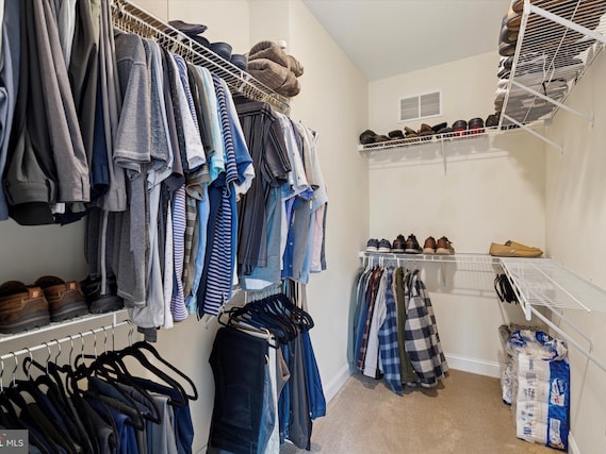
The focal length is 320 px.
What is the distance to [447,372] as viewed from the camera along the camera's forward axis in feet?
8.85

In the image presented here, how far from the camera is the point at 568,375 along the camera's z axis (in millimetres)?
1789

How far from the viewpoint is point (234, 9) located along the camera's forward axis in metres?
1.90

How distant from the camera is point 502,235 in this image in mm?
2610

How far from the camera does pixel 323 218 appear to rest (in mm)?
1785

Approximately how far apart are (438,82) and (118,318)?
3.01m

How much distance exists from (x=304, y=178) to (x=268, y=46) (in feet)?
2.50

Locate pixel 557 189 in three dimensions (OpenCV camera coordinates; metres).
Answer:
(1.60, -0.23, 2.04)

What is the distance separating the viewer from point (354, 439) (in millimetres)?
1870

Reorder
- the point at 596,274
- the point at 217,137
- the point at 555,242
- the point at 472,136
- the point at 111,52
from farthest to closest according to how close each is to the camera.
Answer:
1. the point at 472,136
2. the point at 555,242
3. the point at 596,274
4. the point at 217,137
5. the point at 111,52

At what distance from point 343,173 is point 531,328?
1.82m

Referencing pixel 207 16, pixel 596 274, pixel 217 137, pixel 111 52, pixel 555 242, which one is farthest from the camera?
pixel 555 242

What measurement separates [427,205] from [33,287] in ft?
9.10

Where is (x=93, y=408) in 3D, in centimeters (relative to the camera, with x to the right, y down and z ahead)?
(-55, 48, 81)

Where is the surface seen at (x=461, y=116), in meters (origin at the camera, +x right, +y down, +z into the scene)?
(1.37, -0.96, 2.77)

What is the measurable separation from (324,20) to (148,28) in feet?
5.25

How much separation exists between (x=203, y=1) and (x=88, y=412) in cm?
186

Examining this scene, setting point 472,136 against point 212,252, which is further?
point 472,136

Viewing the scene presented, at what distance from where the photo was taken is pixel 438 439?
1868 millimetres

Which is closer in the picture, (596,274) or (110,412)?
(110,412)

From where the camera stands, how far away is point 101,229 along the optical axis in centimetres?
88

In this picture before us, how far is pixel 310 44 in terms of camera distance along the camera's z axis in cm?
216

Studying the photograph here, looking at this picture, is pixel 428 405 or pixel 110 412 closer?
pixel 110 412
